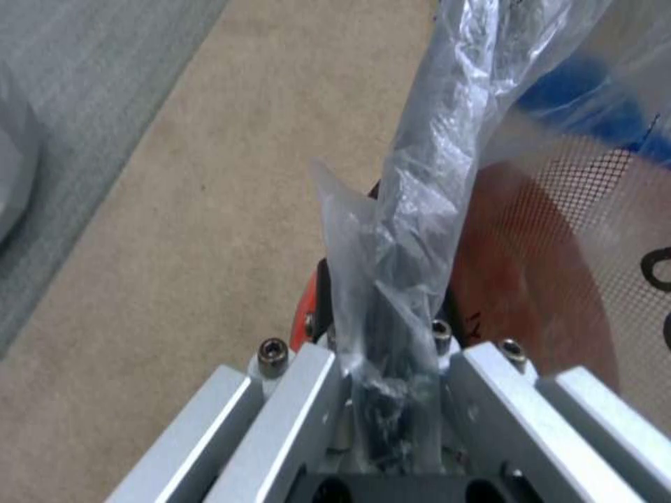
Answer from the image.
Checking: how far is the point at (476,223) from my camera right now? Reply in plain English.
From where the picture was taken, the point at (476,223) is about 8.8 inches away.

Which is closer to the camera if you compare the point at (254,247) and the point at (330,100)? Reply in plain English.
Comparing the point at (254,247) with the point at (330,100), the nearer to the camera is the point at (254,247).

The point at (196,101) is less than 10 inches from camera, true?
nope

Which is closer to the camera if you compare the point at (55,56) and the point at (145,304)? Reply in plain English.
Depth-wise, of the point at (55,56) and the point at (145,304), the nearer is the point at (145,304).

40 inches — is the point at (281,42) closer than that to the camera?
yep

